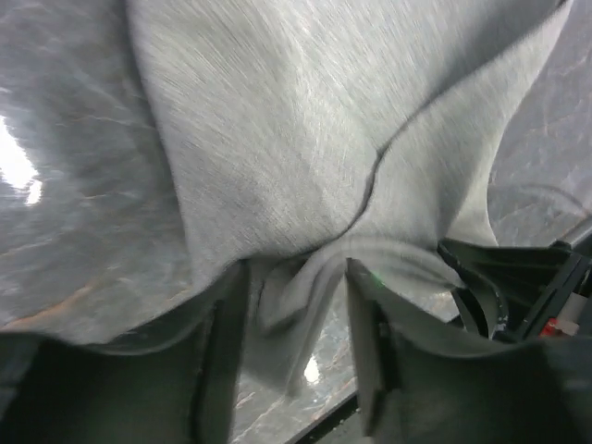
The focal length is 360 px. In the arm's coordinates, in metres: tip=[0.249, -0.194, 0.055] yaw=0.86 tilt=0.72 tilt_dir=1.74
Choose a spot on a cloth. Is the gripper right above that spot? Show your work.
Cloth: at (331, 129)
Going straight down, the gripper lands at: (255, 234)
Gap right in the image ≈ 0.045 m
Gap up in the image ≈ 0.051 m
Image right, in the arm's axes = (cos(yaw), sin(yaw)) = (cos(0.86), sin(0.86)) = (0.652, 0.758)
Image up, in the arm's axes = (-sin(yaw), cos(yaw)) = (-0.758, 0.652)
Move = gap right × image right + gap up × image up = 0.045 × (0.652, 0.758) + 0.051 × (-0.758, 0.652) = (-0.009, 0.067) m
New position = tip + move = (0.249, -0.194) + (-0.009, 0.067) = (0.240, -0.127) m
Distance to move = √((-0.009)² + 0.067²) = 0.068 m
Lined up (within 0.02 m)? 0.068 ≥ 0.02, so no
